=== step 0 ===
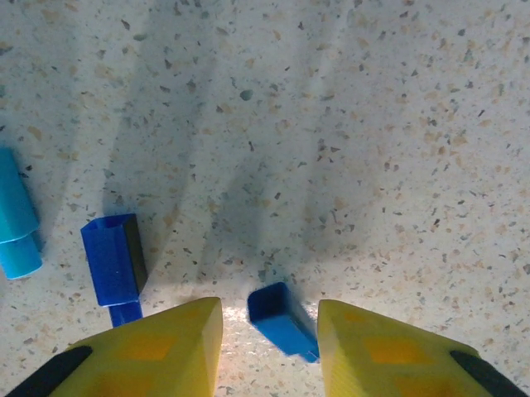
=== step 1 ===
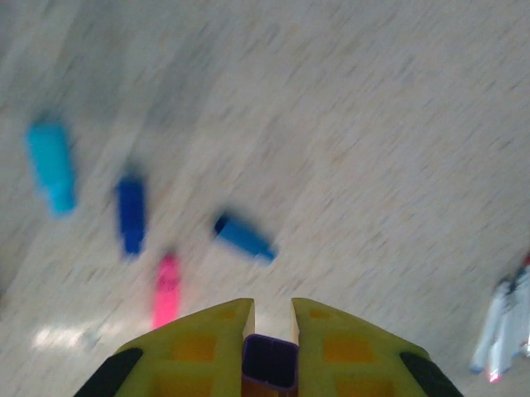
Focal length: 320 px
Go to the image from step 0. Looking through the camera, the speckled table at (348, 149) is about 3.9 in away.
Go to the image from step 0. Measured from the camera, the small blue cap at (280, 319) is 3.8 in away.
